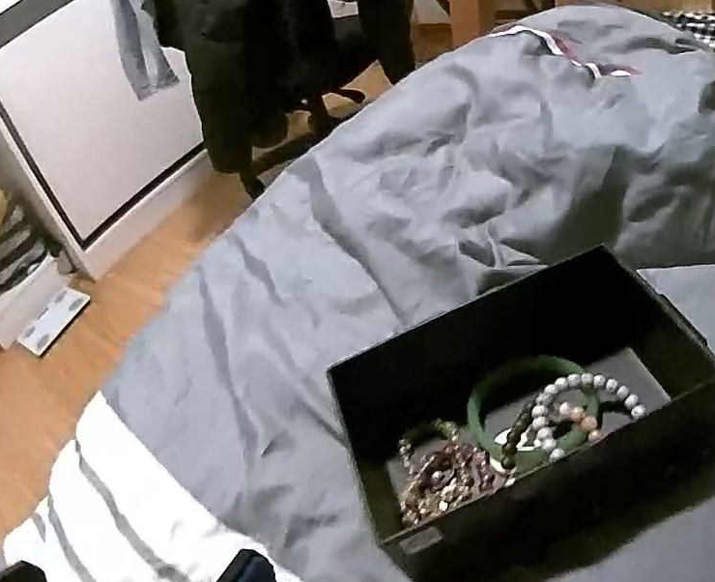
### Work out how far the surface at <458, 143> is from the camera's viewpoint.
Around 0.483 metres.

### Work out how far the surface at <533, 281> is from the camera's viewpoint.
Around 0.317 metres.

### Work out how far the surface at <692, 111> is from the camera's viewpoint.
Around 0.320 metres.

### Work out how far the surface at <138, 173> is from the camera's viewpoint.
Around 2.010 metres.

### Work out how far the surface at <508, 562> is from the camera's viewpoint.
Around 0.259 metres.

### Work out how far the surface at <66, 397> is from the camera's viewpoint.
Around 1.495 metres.

